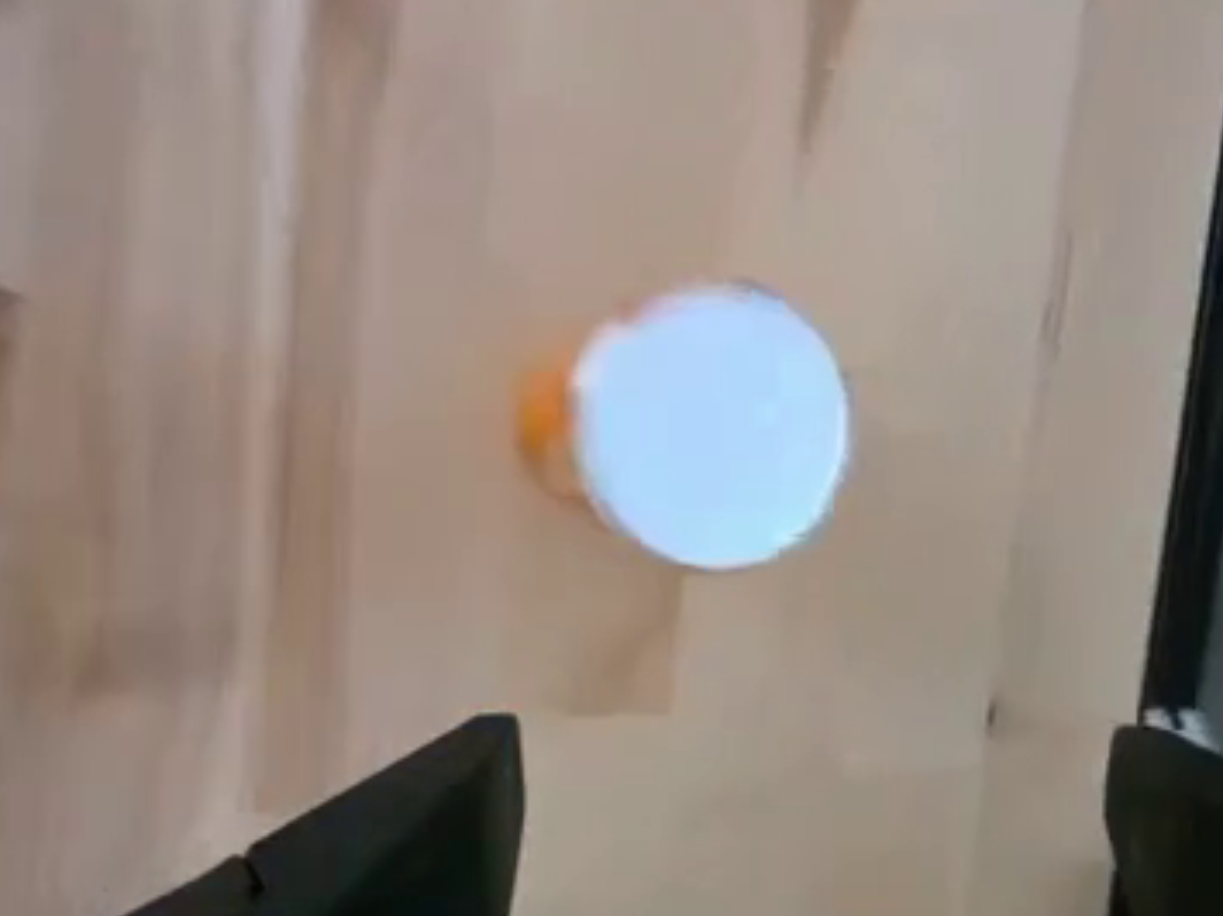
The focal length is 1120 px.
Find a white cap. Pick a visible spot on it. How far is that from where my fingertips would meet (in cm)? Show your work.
Where the fingertips would meet: at (834, 783), depth ≈ 11.0 cm
White cap: at (711, 435), depth ≈ 18.0 cm
Forward = object depth - fingertip depth = 18.0 - 11.0 = 7.0 cm
Right of the fingertips ≈ -1.3 cm
Down from the fingertips ≈ -4.4 cm
Distance = sqrt(forward^2 + right^2 + down^2) = sqrt(7.0^2 + (-1.3)^2 + (-4.4)^2) = 8.4 cm
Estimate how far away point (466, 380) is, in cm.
22.8
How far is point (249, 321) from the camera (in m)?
0.210
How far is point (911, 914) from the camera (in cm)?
29.5
